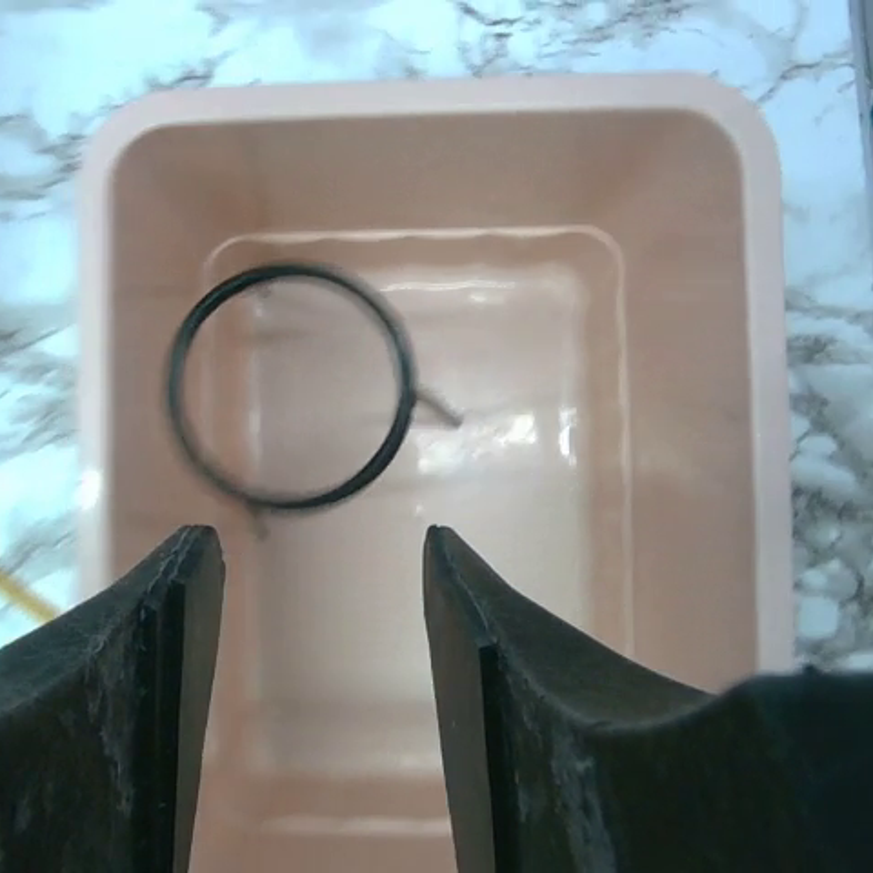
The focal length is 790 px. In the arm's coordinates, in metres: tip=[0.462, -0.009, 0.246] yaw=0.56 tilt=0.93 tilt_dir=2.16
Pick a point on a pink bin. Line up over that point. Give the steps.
Pink bin: pixel (764, 364)
Spot straight below the gripper: (364, 508)
Offset right in the image ≈ 0.125 m
Offset up in the image ≈ 0.045 m
Image right, in the arm's axes = (cos(yaw), sin(yaw)) = (cos(0.56), sin(0.56)) = (0.847, 0.531)
Image up, in the arm's axes = (-sin(yaw), cos(yaw)) = (-0.531, 0.847)
Move = offset right × image right + offset up × image up = 0.125 × (0.847, 0.531) + 0.045 × (-0.531, 0.847) = (0.082, 0.104) m
Target = tip + move = (0.462, -0.009) + (0.082, 0.104) = (0.544, 0.095) m
Distance to move = √(0.082² + 0.104²) = 0.132 m
Lined up to begin with (within 0.02 m)? 0.132 ≥ 0.02, so no
